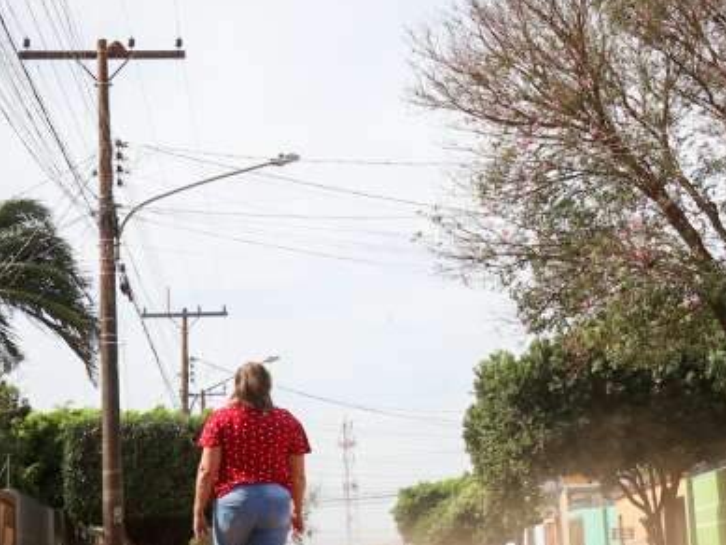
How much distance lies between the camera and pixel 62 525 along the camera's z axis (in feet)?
124

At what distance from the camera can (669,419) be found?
41.5 metres

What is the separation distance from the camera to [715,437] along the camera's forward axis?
4169 centimetres

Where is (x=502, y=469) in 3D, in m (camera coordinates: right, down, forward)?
(3.64, 5.12, 43.23)

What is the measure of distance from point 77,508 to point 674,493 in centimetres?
1671

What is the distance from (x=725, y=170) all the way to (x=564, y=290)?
3222 mm

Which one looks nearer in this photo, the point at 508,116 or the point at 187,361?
the point at 508,116

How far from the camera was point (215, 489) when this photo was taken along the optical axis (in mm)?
8840

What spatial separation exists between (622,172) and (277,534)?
17.7 m

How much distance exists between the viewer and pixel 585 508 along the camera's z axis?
6596 centimetres

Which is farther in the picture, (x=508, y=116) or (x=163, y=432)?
(x=163, y=432)

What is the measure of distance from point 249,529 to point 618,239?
58.4 ft

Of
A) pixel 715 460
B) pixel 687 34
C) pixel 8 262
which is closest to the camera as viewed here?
pixel 687 34

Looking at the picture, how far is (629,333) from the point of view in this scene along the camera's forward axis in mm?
26572

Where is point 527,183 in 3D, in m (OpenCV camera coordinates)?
(2.61, -1.41, 26.32)

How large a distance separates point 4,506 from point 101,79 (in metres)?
7.12

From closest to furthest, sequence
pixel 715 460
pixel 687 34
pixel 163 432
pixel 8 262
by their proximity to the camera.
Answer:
pixel 687 34, pixel 8 262, pixel 163 432, pixel 715 460

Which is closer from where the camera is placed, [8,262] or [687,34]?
[687,34]

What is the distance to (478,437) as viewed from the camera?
47.2m

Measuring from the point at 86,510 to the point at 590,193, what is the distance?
16095mm

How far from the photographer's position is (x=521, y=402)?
139 ft

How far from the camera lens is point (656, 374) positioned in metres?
36.0

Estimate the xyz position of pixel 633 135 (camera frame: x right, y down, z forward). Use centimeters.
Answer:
(417, -211, 2550)
